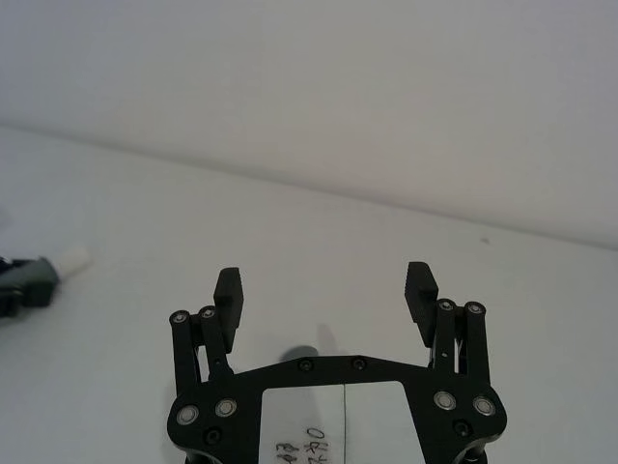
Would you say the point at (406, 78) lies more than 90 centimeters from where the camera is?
no

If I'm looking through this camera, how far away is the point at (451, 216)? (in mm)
450 millimeters or so.

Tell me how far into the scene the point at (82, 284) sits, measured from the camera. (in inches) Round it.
Close to 12 inches.

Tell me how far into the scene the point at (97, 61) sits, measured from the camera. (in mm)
About 415 millimeters.

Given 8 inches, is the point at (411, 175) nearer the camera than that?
no

